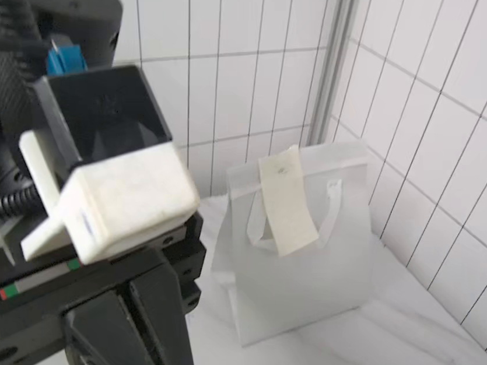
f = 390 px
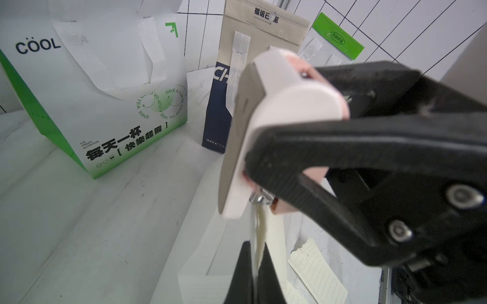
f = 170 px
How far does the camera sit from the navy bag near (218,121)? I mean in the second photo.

Approximately 32.6 cm.

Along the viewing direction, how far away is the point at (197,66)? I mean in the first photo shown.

72.1 cm.

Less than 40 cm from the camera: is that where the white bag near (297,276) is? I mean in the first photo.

No.

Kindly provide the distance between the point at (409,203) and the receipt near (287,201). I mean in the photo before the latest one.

Roughly 31.2 cm in a straight line.

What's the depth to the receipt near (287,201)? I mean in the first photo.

The depth is 54.0 cm.

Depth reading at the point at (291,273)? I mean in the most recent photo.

Depth: 31.8 cm.

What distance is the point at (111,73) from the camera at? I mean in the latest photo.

I'd estimate 21.5 cm.

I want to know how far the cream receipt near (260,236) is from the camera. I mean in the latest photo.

Roughly 8.3 cm from the viewpoint.

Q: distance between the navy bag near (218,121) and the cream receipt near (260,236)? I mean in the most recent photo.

My estimate is 26.9 cm.

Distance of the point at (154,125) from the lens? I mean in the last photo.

Approximately 31.5 cm.

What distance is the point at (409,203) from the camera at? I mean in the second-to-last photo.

71.8 cm.

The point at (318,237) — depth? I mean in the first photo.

The camera is 56.1 cm from the point at (318,237).

